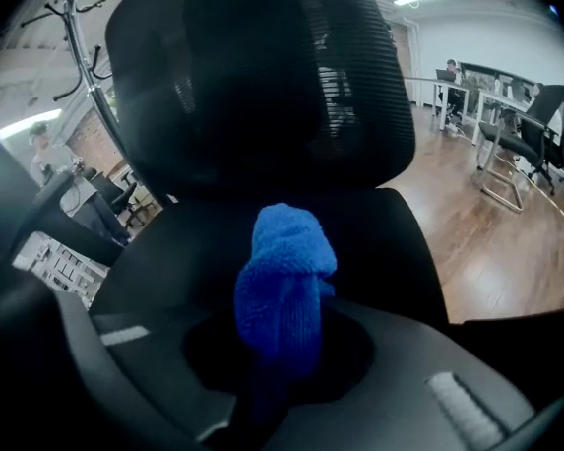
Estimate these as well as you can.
Give the depth of the point at (184,132) relative to the camera. I need it in centimetres.
=> 16.1
Which is closer: the cloth seen at (286,292), the point at (170,161)?
=> cloth seen at (286,292)
How far does the camera sit from the point at (277,314)? I need it in centimetres.
=> 6.8
the depth at the point at (280,303)? I need it in centimetres.
=> 6.9
In terms of depth, which comes first from the camera: the point at (309,270) or the point at (399,148)?
=> point at (309,270)
Let me know the depth of the point at (168,121). I need it in centimetres.
=> 14.7
